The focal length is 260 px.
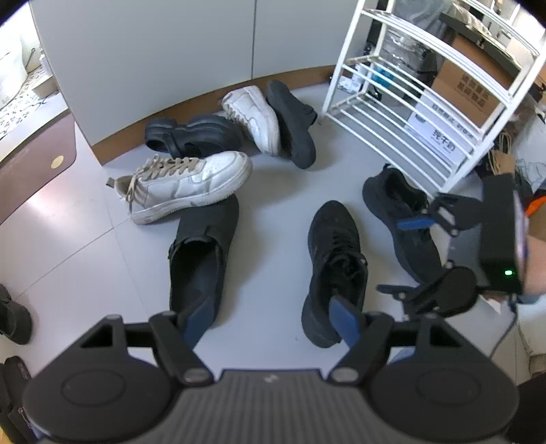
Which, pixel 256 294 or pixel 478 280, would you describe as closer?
pixel 478 280

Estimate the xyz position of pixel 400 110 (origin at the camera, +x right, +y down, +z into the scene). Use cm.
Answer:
(50.0, -50.7, 78.6)

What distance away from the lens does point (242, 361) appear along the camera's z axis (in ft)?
1.361

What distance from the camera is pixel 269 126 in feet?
1.705

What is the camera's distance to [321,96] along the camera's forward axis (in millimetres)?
756

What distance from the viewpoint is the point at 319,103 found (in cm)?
73.5

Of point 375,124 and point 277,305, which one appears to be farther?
point 375,124

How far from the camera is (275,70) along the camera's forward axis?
0.633 metres

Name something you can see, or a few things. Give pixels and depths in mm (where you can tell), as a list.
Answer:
- white rack [410,113]
- grey floor [273,191]: 566 mm

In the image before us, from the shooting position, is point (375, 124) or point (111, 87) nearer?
point (111, 87)

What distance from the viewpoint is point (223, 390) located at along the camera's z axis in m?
0.054

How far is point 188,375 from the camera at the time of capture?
0.059m

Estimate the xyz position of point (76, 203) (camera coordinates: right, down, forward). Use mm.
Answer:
(-516, -101, 516)

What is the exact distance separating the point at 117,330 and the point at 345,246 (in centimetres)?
38.9

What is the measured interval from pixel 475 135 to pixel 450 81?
1.064 ft

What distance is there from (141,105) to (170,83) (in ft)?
0.290

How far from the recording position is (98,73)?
13.78 inches

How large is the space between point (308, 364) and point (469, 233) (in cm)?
34.9
